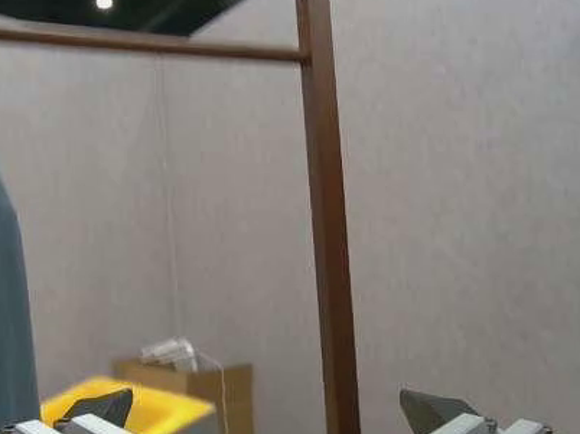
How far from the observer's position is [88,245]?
91.32 inches

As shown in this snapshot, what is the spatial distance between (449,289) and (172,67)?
1520 mm

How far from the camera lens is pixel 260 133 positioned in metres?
2.103

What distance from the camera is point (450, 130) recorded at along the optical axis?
61.38 inches

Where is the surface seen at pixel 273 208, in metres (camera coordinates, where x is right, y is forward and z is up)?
(-0.062, 2.029, 0.028)

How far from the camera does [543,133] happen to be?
1.393 meters

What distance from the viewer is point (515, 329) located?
140.4 centimetres

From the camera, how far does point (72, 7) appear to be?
5.516 metres

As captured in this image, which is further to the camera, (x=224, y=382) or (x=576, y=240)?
(x=224, y=382)

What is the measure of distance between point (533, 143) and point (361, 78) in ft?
1.859

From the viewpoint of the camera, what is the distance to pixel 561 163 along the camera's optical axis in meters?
1.360

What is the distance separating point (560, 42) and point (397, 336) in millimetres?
841

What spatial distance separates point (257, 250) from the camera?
208.9cm

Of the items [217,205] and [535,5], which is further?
[217,205]

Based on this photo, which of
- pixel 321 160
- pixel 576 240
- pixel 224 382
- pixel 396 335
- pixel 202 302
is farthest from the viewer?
pixel 202 302

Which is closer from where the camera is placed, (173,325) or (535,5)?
(535,5)

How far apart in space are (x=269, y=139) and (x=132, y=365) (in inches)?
41.34

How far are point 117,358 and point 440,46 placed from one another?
1724mm

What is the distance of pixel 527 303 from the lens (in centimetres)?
139.0

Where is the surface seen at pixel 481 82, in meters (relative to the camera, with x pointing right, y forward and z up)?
(0.481, 1.510, 0.336)

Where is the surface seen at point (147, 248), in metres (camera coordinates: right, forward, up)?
(-0.641, 2.502, -0.144)

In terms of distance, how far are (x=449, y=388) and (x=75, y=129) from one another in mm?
1782

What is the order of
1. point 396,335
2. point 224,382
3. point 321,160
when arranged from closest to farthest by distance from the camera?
point 321,160, point 396,335, point 224,382
